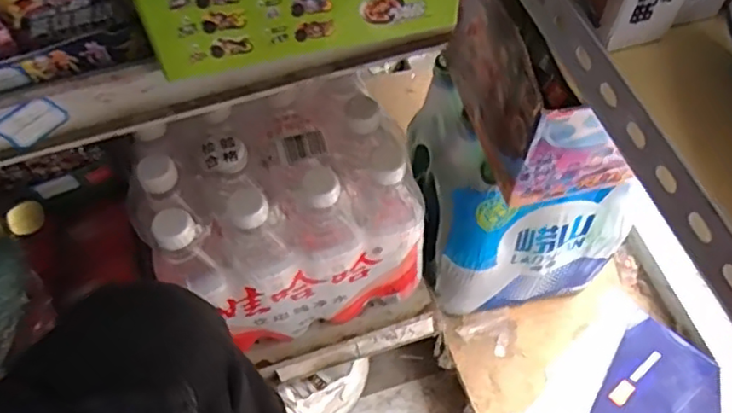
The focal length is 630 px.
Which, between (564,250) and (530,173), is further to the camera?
(564,250)

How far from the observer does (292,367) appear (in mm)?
679

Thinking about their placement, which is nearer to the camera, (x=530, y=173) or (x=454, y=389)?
(x=530, y=173)

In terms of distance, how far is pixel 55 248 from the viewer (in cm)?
63.4

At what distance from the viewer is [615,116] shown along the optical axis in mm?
295

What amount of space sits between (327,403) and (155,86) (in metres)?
0.45

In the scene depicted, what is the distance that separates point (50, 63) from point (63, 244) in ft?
1.05

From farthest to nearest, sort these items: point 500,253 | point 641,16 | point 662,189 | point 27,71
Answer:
point 500,253
point 27,71
point 641,16
point 662,189

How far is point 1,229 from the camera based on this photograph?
0.54m

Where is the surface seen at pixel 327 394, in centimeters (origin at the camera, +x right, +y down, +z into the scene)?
(-4.3, 21.3, 71.2)

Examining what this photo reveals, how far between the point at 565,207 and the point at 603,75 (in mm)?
323

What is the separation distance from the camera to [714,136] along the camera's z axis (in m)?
0.29

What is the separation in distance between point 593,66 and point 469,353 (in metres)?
0.50

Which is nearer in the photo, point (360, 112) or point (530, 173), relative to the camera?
point (530, 173)

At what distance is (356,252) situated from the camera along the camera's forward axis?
1.904 ft

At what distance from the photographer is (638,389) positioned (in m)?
0.71

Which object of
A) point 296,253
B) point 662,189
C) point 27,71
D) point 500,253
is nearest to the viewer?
point 662,189

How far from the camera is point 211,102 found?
40.3cm

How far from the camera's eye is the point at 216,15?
326mm

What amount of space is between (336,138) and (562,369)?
39.8cm

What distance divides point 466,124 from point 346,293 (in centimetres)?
20.5

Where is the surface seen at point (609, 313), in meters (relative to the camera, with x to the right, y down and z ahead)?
(0.300, 0.132, 0.773)

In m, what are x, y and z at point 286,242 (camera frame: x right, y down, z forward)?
(-0.068, 0.031, 0.540)
